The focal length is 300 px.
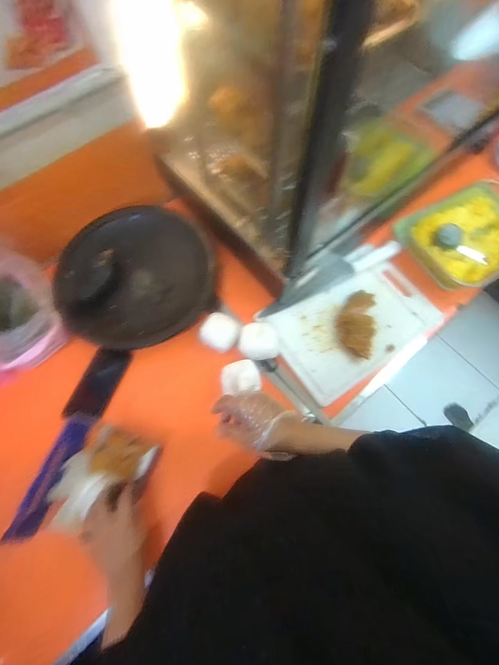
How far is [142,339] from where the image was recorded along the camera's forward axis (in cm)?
62.6

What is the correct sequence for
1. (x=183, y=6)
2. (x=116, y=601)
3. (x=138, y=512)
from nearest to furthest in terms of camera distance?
(x=183, y=6) < (x=116, y=601) < (x=138, y=512)

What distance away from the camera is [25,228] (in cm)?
66.6

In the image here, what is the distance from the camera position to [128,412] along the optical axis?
1.912ft

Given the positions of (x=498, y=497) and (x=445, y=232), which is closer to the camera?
(x=498, y=497)

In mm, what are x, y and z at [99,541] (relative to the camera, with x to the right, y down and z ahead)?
(-221, 310, 449)

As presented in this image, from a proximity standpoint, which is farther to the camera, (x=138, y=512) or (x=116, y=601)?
(x=138, y=512)

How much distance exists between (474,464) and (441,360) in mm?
1242

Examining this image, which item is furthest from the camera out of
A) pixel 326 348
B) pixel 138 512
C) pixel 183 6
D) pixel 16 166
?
pixel 16 166

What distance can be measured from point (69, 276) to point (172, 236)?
9.22 inches

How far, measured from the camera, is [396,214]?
0.714 metres

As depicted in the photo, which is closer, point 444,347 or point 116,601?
point 116,601

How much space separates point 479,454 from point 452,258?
1.745ft

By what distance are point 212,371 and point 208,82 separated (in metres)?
0.487

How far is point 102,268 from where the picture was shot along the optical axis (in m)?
0.659

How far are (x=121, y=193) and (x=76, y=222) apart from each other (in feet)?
0.444

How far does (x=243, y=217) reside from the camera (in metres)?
0.597

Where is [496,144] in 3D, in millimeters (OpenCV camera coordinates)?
(639, -487, 786)

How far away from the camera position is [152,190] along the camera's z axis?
0.823 m

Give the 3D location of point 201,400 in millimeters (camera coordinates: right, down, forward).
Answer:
(-100, 140, 627)

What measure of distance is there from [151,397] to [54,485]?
0.209 m

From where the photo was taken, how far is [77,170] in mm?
720

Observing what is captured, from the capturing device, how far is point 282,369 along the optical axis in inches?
24.92
